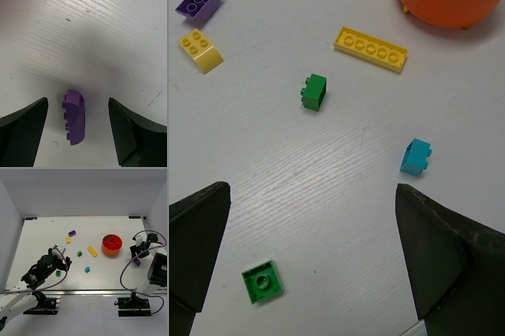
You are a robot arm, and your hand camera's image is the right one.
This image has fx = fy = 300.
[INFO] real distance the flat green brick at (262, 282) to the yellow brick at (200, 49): 29.4 cm.
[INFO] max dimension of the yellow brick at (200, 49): 5.7 cm.
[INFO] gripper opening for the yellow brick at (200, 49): 3.1 cm.
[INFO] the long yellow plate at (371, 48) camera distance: 40.6 cm.
